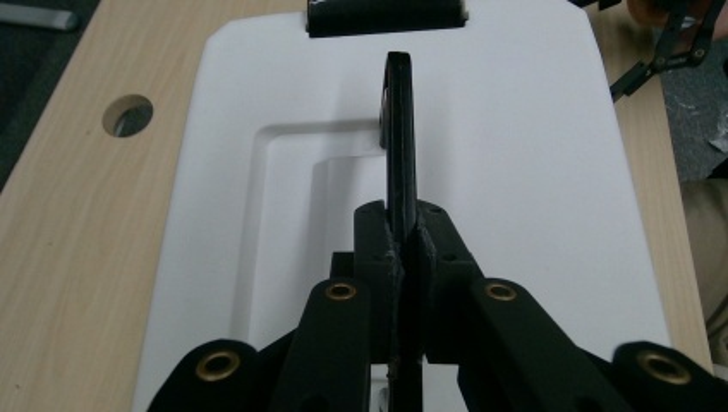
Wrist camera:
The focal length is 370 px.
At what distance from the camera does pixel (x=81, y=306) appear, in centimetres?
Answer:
Its depth is about 30.0 cm.
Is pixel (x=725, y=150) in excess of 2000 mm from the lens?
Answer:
No
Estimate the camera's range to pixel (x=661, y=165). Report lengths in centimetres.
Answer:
Estimated at 33.5 cm.
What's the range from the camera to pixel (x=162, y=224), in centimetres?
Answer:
The camera is 32.5 cm from pixel (x=162, y=224).
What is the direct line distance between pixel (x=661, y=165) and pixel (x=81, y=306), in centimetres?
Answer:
Roughly 51.5 cm.
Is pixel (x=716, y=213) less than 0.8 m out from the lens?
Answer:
Yes
